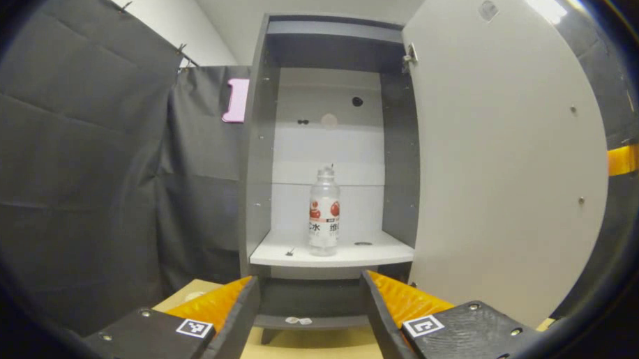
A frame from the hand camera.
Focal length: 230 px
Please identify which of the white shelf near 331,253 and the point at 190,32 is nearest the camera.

white shelf near 331,253

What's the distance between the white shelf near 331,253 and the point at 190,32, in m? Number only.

2.715

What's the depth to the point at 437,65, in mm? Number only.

347

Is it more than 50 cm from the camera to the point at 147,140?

Yes

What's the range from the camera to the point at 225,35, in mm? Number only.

2415

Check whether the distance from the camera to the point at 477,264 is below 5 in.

No

